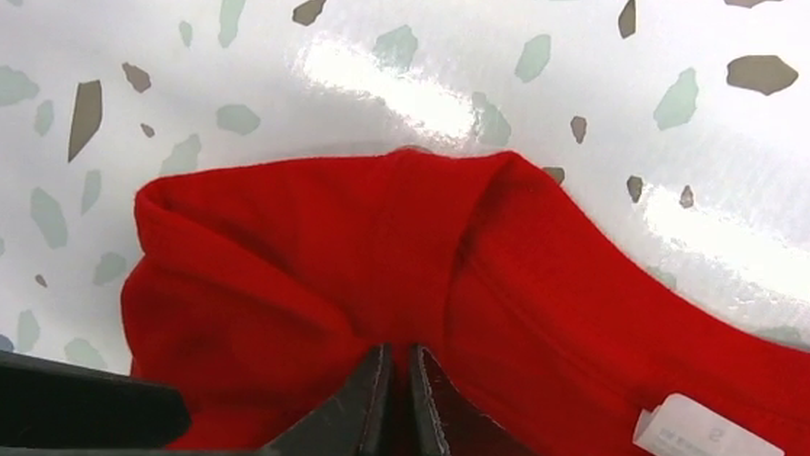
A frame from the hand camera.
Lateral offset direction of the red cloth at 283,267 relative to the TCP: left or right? Left.
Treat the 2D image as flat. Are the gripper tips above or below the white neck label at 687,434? Above.
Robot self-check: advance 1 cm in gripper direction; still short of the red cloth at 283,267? Yes.
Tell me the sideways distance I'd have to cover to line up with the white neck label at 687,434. Right: 0.064 m.
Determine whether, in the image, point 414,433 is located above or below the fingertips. Below.
